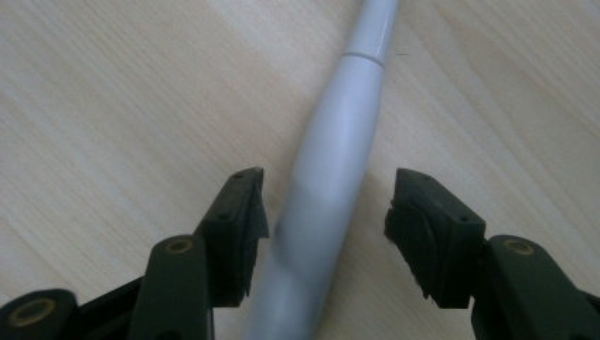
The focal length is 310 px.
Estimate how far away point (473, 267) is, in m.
0.069
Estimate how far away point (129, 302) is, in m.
0.064
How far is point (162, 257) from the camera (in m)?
0.062
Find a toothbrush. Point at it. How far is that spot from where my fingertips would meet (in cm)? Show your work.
Where the fingertips would meet: at (323, 187), depth ≈ 11.2 cm
Toothbrush: at (330, 166), depth ≈ 10.9 cm
Ahead = object depth - fingertip depth = 10.9 - 11.2 = -0.3 cm
Right of the fingertips ≈ 0.2 cm
Down from the fingertips ≈ -0.8 cm
Total distance = √(ahead² + right² + down²) = √((-0.3)² + 0.2² + (-0.8)²) = 0.9 cm
